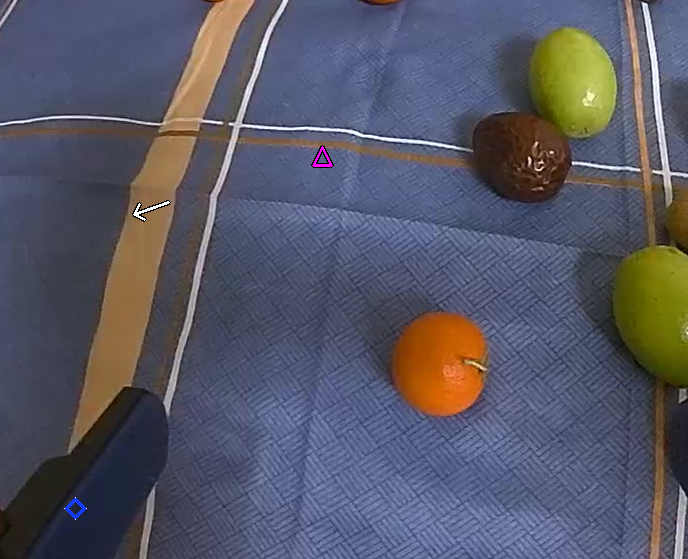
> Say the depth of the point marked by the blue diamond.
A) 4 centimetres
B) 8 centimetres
B)
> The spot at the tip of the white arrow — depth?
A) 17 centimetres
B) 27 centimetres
B)
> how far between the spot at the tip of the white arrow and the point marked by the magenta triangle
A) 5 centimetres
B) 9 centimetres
B)
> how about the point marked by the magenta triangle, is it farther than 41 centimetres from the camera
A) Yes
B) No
B)
